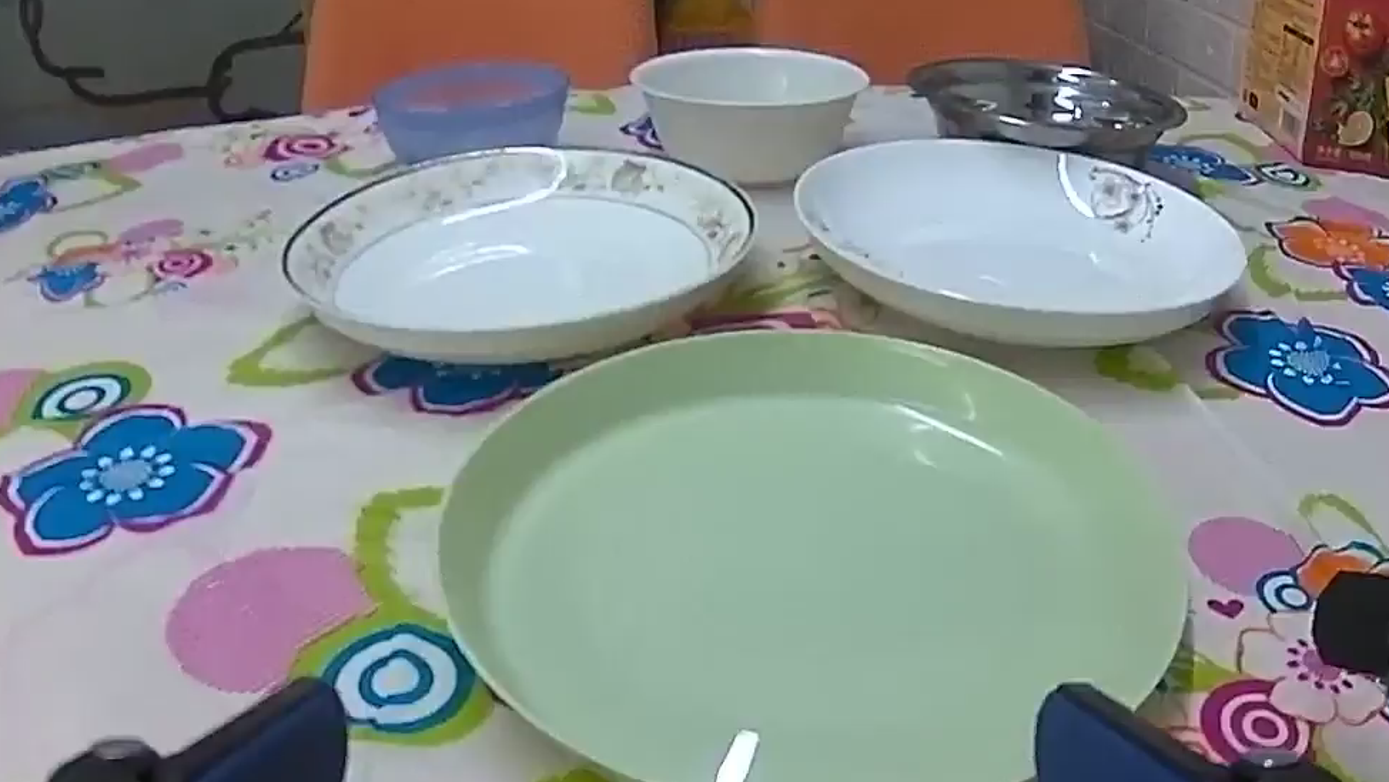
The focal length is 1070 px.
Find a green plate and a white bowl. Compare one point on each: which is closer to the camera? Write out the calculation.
Green plate: at (813, 570), depth ≈ 26.7 cm
White bowl: at (752, 109), depth ≈ 46.0 cm
Comparison: 26.7 < 46.0
Closer: green plate
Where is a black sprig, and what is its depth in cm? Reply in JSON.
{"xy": [1117, 196], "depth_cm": 44.5}
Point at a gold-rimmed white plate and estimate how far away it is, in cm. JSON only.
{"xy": [521, 254], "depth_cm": 42.3}
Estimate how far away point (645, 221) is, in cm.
43.6
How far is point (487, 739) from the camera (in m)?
0.218
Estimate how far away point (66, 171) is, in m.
0.567
